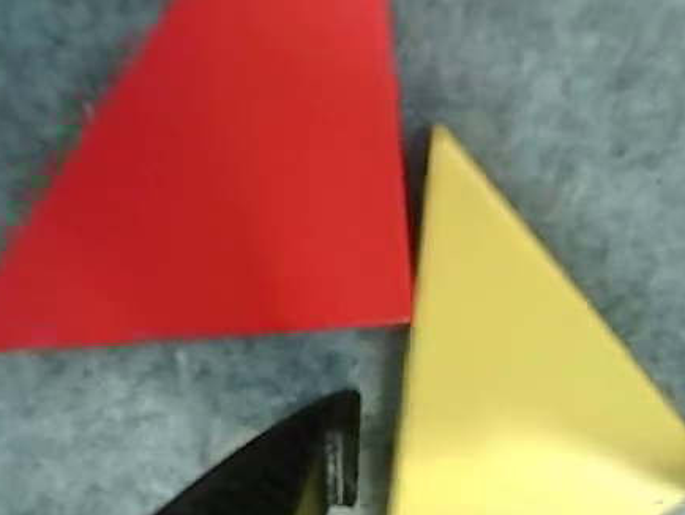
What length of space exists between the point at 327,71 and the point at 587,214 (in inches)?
1.67

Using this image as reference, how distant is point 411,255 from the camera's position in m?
0.103

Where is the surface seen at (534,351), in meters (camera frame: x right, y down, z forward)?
(0.028, 0.014, 0.103)

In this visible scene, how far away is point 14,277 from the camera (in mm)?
107

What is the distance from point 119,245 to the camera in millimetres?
103

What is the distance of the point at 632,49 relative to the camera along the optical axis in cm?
9.3

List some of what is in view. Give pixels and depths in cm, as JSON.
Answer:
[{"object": "yellow triangle", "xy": [512, 389], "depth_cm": 10.5}]

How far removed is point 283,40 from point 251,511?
60 millimetres

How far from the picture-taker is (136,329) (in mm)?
107

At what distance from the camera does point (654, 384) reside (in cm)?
11.0

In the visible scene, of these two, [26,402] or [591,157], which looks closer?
[591,157]

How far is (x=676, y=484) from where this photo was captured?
0.107 m

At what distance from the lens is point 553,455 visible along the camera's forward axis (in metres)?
0.108

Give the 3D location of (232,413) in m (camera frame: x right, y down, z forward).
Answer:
(-0.018, 0.026, 0.119)

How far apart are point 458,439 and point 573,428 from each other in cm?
1.8

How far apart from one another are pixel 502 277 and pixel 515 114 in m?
0.023

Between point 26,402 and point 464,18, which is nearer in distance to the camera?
point 464,18
